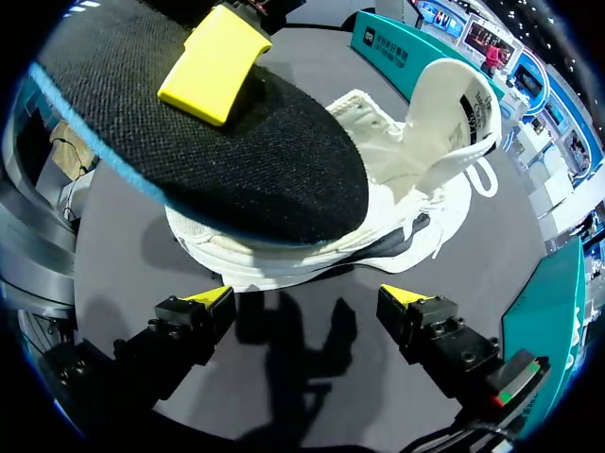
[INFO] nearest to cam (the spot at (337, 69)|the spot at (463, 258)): The spot at (463, 258)
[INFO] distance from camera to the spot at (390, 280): 17.8cm
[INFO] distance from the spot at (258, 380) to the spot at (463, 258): 26.7cm
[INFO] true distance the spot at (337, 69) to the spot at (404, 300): 45.4cm
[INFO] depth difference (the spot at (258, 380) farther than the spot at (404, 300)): 4.9cm
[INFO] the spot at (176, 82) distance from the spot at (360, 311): 19.5cm
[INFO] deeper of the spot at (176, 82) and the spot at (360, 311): The spot at (360, 311)
